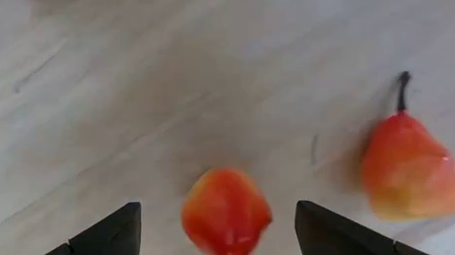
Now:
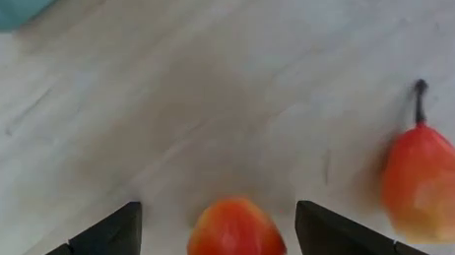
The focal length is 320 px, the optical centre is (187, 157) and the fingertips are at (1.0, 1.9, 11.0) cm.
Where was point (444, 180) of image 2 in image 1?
[418, 163]
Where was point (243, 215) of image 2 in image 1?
[235, 185]
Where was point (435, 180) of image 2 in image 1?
[411, 163]
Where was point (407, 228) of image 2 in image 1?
[383, 206]
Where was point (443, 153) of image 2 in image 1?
[419, 139]
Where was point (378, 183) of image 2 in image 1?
[360, 164]
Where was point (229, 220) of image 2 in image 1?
[222, 187]
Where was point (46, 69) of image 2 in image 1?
[57, 33]
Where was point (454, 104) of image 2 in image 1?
[433, 96]
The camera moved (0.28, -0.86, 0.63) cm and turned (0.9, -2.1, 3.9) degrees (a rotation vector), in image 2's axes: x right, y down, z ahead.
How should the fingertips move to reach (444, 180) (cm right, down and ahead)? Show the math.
Match in image 1: (418, 163)
Lens distortion: small
Without the rotation = (418, 163) rotated by (-0.9, 2.1, -3.9) degrees = (436, 152)
Shift in y = 152 − 180 = -28 px
Pixels from centre = 152 − 157 = -5 px
Depth = (focal length × move down − pixels from centre × move ahead) ÷ shift = (320 × (-0.86) − (-5) × 0.63) ÷ (-28) = (-275.2 − (-3.15)) ÷ (-28) = -272.05 ÷ (-28) = 9.7 cm
Right of the camera = (x − centre x) × depth ÷ focal length = (444 − 187) × 9.7 ÷ 320 = 7.8 cm
Down from the camera = (y − centre y) × depth ÷ focal length = (180 − 157) × 9.7 ÷ 320 = 0.7 cm
Offset = (right, down, depth) − fingertips = (7.8, 0.7, 9.7) − (1.0, 1.9, 11.0) = (6.8, -1.2, -1.3) cm
If I closed now, would that point be between the fingertips? no
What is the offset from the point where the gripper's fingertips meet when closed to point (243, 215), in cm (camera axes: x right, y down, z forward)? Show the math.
Match in image 1: (235, 185)
Lens distortion: small
Without the rotation = (235, 185) rotated by (-0.9, 2.1, -3.9) degrees = (249, 187)
Shift in y = 187 − 215 = -28 px
Pixels from centre = 187 − 157 = 30 px
Depth = (focal length × move down − pixels from centre × move ahead) ÷ shift = (320 × (-0.86) − 30 × 0.63) ÷ (-28) = (-275.2 − 18.9) ÷ (-28) = -294.1 ÷ (-28) = 10.5 cm
Right of the camera = (x − centre x) × depth ÷ focal length = (243 − 187) × 10.5 ÷ 320 = 1.8 cm
Down from the camera = (y − centre y) × depth ÷ focal length = (215 − 157) × 10.5 ÷ 320 = 1.9 cm
Offset = (right, down, depth) − fingertips = (1.8, 1.9, 10.5) − (1.0, 1.9, 11.0) = (0.8, 0.0, -0.5) cm
If I closed now, would that point be between the fingertips? yes
